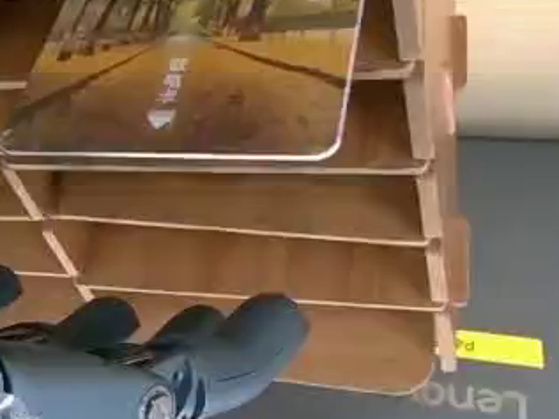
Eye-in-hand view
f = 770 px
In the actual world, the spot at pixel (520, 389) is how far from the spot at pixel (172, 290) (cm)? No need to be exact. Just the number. 19
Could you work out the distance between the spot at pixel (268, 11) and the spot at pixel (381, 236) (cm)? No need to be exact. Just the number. 7
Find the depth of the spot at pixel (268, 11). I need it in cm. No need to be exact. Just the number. 12
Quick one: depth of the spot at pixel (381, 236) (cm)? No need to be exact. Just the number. 18
